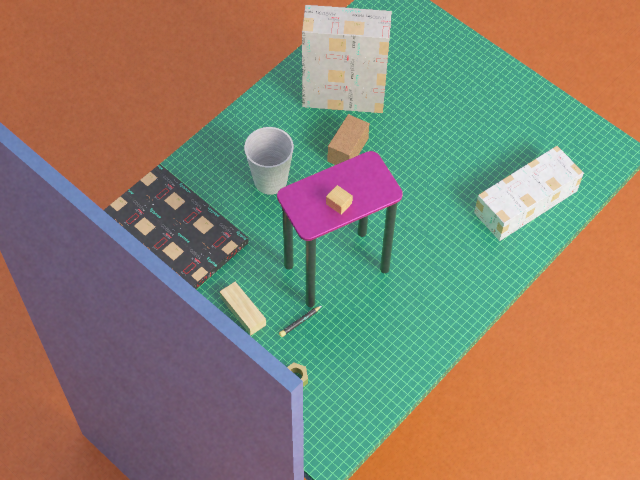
depth of the pen seen at <299, 321> (meters): 2.1
lens-to-point at <50, 200> distance (meters): 1.6
the block seen at <243, 308> → the point at <553, 3> length (meters): 1.8
viewer distance to the point at <553, 3> (meters): 3.5
the box seen at <177, 226> depth (from camera) (meters): 2.2
lens-to-block seen at <243, 308> distance (meters): 2.1
the point at <517, 224> depth estimate (meters): 2.2
